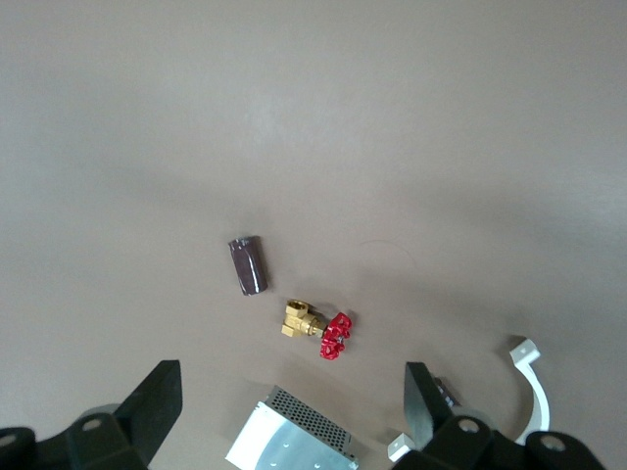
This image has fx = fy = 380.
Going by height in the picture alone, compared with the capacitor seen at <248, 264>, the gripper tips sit lower.
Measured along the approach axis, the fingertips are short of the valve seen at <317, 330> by 0.236 meters.
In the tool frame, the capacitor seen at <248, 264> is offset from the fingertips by 0.063 meters to the left, 0.013 meters up and 0.245 meters forward.
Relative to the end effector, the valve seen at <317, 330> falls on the right.
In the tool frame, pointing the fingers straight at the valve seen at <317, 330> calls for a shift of 0.011 meters to the right and 0.056 meters down.
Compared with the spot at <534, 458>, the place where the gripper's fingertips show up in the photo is higher.
